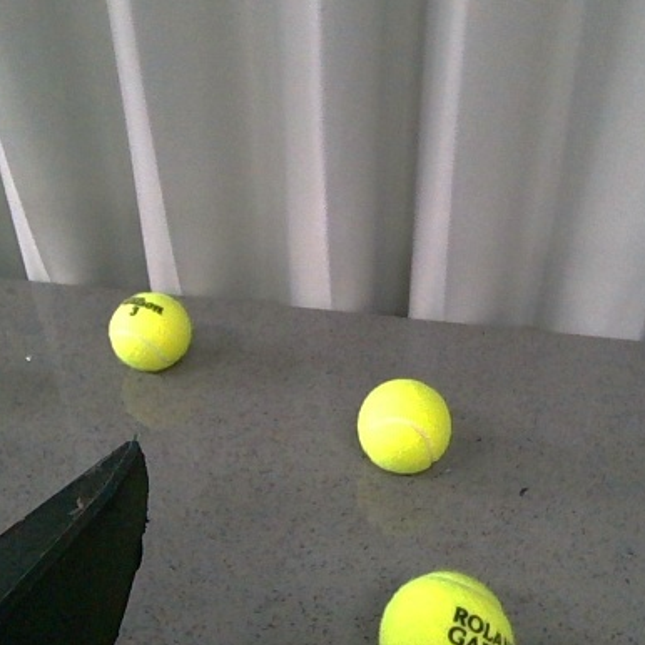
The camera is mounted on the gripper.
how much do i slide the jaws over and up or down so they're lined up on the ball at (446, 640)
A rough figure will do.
right 3 centimeters, down 21 centimeters
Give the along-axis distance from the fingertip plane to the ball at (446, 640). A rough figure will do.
11 centimeters
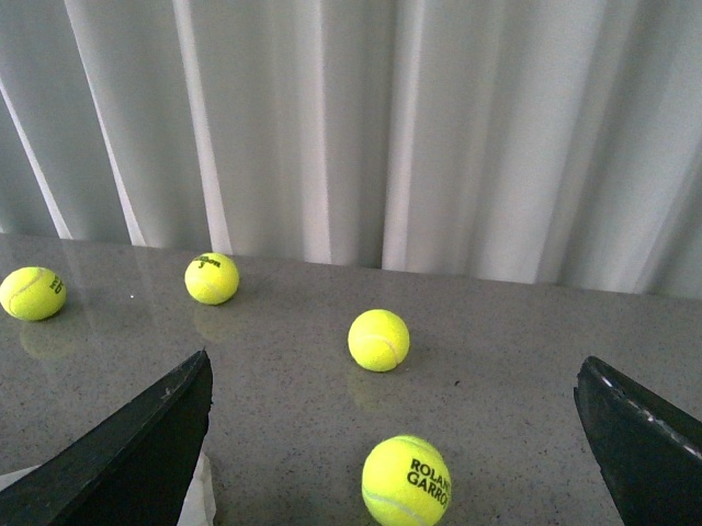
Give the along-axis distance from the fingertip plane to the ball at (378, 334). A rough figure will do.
28 centimeters
